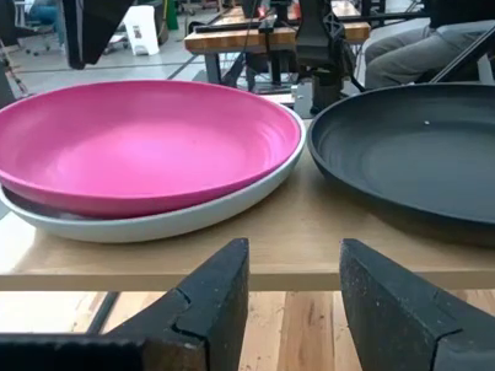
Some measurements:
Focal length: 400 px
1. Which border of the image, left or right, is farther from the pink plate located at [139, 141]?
right
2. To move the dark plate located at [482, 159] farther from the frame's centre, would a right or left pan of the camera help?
left
